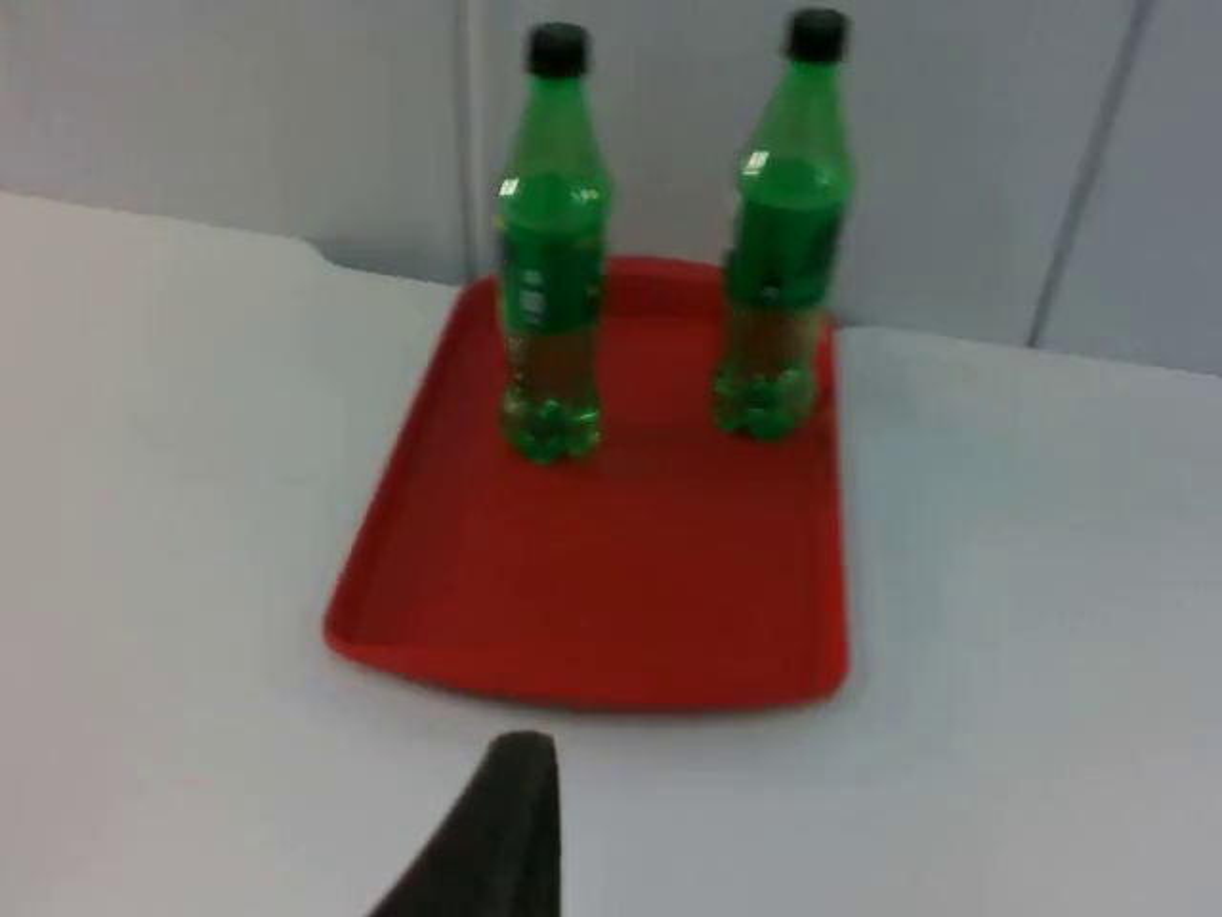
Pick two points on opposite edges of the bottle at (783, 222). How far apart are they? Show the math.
Actual size ≈ 5.2 cm
Edge pixels: (738, 217), (839, 230)
Size in the image = √((839 − 738)² + (230 − 217)²) = 102 px
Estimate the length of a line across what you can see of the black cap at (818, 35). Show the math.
Actual size ≈ 2.7 cm
Edge pixels: (789, 35), (846, 35)
Size in the image = 846 − 789 = 57 px
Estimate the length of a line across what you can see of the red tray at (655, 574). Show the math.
Actual size ≈ 25.5 cm
Edge pixels: (380, 484), (837, 484)
Size in the image = 837 − 380 = 457 px
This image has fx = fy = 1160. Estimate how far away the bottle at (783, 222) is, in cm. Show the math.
Depth = focal length × actual size ÷ size in the image = 1160 × 5.2 ÷ 102 = 59.1 cm
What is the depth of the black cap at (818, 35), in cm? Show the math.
Depth = focal length × actual size ÷ size in the image = 1160 × 2.7 ÷ 57 = 54.9 cm
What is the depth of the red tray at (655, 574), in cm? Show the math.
Depth = focal length × actual size ÷ size in the image = 1160 × 25.5 ÷ 457 = 64.7 cm
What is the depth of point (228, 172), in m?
0.855
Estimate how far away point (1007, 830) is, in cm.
49.8
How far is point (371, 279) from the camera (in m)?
0.838
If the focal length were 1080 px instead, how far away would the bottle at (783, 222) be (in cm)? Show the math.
Depth = focal length × actual size ÷ size in the image = 1080 × 5.2 ÷ 102 = 55.1 cm
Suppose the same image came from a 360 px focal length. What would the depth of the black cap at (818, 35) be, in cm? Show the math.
Depth = focal length × actual size ÷ size in the image = 360 × 2.7 ÷ 57 = 17.1 cm
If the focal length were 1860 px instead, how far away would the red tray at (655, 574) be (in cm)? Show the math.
Depth = focal length × actual size ÷ size in the image = 1860 × 25.5 ÷ 457 = 103.8 cm
